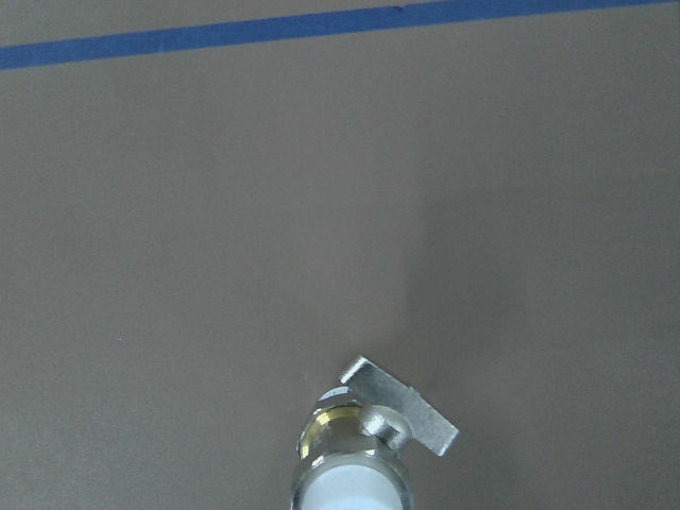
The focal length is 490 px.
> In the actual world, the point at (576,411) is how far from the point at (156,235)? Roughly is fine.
22 centimetres
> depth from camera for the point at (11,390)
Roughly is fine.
24 centimetres
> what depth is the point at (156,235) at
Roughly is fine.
23 centimetres
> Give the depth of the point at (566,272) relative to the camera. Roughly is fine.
23 centimetres
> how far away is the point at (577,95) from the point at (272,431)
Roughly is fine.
21 centimetres
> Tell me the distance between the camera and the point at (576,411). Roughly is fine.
24 centimetres
